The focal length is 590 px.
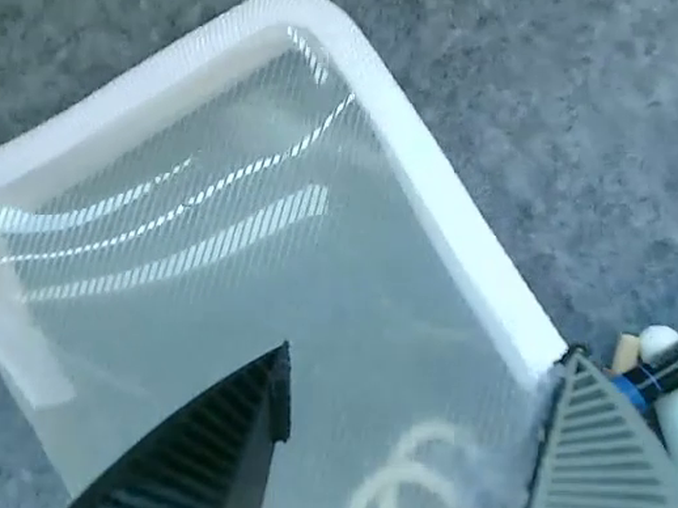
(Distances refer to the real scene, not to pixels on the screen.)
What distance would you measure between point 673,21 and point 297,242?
0.17m

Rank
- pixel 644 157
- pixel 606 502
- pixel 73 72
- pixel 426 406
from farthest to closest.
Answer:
pixel 73 72
pixel 644 157
pixel 426 406
pixel 606 502

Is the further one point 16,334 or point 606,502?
point 16,334

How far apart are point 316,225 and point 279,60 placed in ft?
0.23

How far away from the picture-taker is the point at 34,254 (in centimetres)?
20.3

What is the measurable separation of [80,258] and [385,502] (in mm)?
127

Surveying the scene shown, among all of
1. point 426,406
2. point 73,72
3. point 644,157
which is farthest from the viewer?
point 73,72

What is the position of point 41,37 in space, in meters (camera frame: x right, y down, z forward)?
(-0.135, -0.098, 0.266)

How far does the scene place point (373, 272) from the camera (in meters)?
0.24

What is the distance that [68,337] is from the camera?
0.25 metres

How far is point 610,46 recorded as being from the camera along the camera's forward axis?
242 millimetres

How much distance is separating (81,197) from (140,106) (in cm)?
5.2

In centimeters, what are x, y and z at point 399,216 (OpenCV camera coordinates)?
(2.5, -1.5, 24.3)

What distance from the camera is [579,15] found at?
24.5 cm

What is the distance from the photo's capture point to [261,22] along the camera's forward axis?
25.0cm

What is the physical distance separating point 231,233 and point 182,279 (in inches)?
1.16

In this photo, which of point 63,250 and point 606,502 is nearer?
point 606,502

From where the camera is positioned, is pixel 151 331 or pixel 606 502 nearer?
pixel 606 502

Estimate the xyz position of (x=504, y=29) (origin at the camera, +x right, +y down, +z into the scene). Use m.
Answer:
(0.066, -0.090, 0.247)

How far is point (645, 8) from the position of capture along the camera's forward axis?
24.3 centimetres

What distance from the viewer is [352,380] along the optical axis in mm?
186

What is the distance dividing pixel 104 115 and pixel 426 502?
6.99 inches

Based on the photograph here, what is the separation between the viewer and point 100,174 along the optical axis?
19.6 centimetres
